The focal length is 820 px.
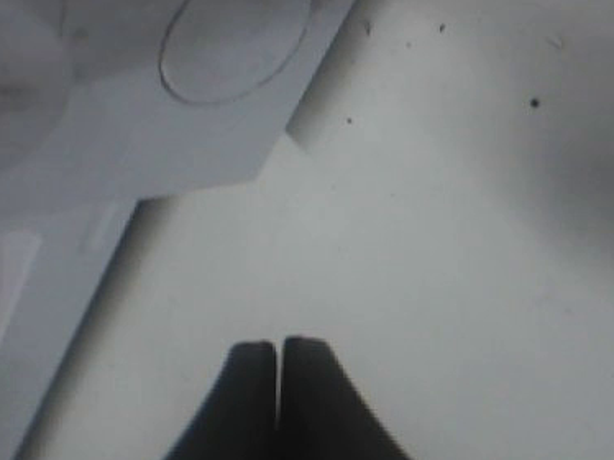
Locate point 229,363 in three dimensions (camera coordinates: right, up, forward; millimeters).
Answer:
(-10, -18, 109)

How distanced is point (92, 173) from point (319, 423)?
88mm

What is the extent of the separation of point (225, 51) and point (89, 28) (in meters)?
0.032

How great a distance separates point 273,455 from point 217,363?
15.4 cm

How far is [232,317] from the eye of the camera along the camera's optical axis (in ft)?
0.809

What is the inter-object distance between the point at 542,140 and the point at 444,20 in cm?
3.5

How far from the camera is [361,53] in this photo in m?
0.196

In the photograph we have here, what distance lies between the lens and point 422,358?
0.650 feet

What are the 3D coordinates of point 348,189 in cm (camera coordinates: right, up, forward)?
(1.1, 1.0, 20.6)

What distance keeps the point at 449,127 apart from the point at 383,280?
0.140ft

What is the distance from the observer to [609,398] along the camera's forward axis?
0.167 m

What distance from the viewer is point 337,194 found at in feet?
0.686

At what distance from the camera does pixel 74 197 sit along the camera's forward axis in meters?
0.164

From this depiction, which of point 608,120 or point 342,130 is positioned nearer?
point 608,120

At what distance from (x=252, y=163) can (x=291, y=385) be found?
0.327 feet

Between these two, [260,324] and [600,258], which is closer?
[600,258]

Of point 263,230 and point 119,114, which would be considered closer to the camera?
point 119,114

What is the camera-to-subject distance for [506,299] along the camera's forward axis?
18.0cm

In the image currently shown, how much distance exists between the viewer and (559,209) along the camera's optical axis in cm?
16.8

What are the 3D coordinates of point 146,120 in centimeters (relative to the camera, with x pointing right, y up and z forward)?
(-3.1, 2.1, 15.9)

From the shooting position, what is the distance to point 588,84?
0.523 ft

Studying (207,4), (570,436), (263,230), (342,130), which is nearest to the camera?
(207,4)

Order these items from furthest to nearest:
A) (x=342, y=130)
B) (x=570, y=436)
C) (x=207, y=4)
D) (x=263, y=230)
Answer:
1. (x=263, y=230)
2. (x=342, y=130)
3. (x=570, y=436)
4. (x=207, y=4)
